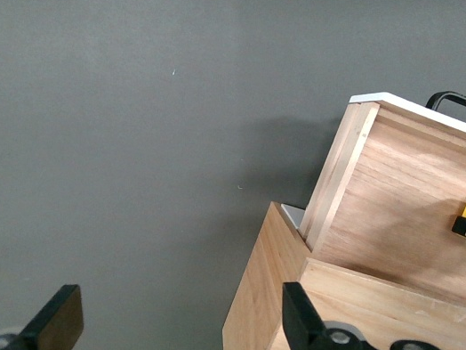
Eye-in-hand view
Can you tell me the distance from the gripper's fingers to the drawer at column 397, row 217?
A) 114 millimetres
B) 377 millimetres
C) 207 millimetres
B) 377 millimetres
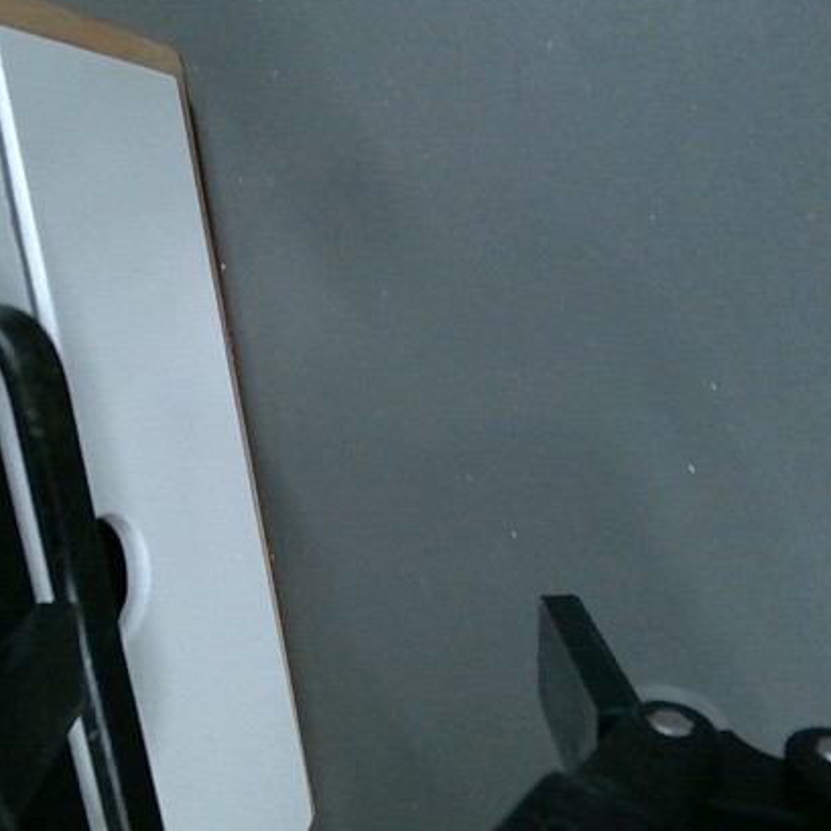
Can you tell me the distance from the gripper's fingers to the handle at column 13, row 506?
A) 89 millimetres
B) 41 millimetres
A) 89 millimetres
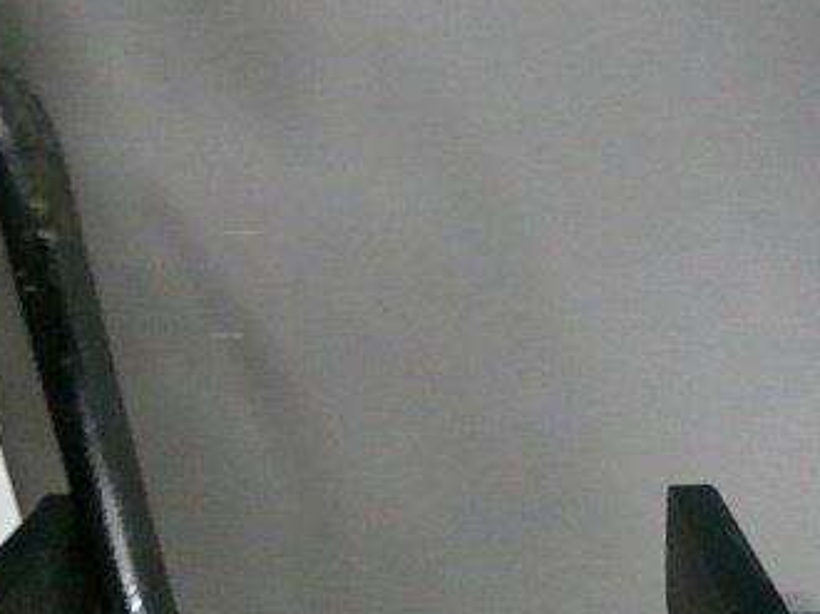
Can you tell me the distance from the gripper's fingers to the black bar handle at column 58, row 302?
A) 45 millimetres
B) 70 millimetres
B) 70 millimetres
